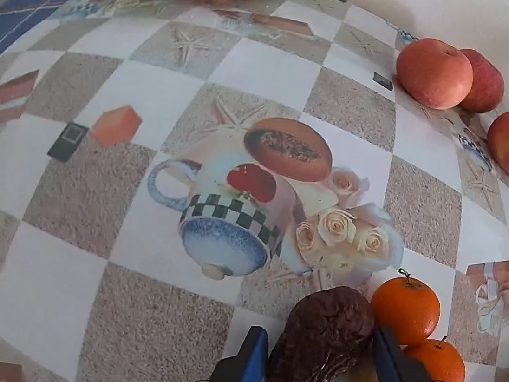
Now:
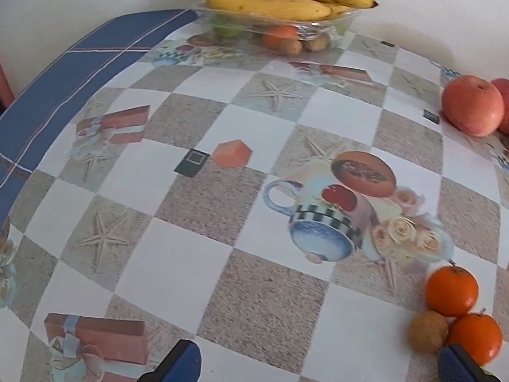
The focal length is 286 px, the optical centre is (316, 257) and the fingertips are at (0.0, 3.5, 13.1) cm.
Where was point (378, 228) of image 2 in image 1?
[304, 225]
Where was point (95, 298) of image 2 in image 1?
out of view
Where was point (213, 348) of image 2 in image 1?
out of view
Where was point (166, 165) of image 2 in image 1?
[39, 147]
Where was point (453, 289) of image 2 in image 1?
[410, 311]
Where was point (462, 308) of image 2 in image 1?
[420, 335]
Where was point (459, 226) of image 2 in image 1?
[412, 221]
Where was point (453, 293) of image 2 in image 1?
[409, 315]
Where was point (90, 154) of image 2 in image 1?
out of view
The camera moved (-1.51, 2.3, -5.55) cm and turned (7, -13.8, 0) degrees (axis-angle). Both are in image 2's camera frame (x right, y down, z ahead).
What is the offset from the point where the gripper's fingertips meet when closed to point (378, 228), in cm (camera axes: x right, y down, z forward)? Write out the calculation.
Match in image 1: (304, 225)
Lens distortion: small
Without the rotation = (304, 225) rotated by (-7, 13.8, 0) degrees = (374, 260)
Parallax in y = 260 - 228 = 32 px
Pixels from centre = 260 - 257 = 3 px
Depth = (focal length * move down - pixels from centre * move ahead) / parallax = (286 * 2.3 - 3 * (-5.55)) / 32 = (657.8 - (-16.65)) / 32 = 674.45 / 32 = 21.1 cm
Right of the camera = (x - centre x) * depth / focal length = (378 - 316) * 21.1 / 286 = 4.6 cm
Down from the camera = (y - centre y) * depth / focal length = (228 - 257) * 21.1 / 286 = -2.1 cm
Offset = (right, down, depth) - fingertips = (4.6, -2.1, 21.1) - (0.0, 3.5, 13.1) = (4.6, -5.6, 8.0) cm
If I closed now, would that point be between the fingertips? no
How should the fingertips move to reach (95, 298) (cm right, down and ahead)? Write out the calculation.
Match in image 1: out of view, so can't triangulate
Estimated depth ~ 15.3 cm
Right of the camera ~ -15.3 cm
Down from the camera ~ 2.8 cm
Offset = (right, down, depth) - fingertips = (-15.3, 2.8, 15.3) - (0.0, 3.5, 13.1) = (-15.3, -0.7, 2.2) cm
If I closed now, would that point be between the fingertips? no
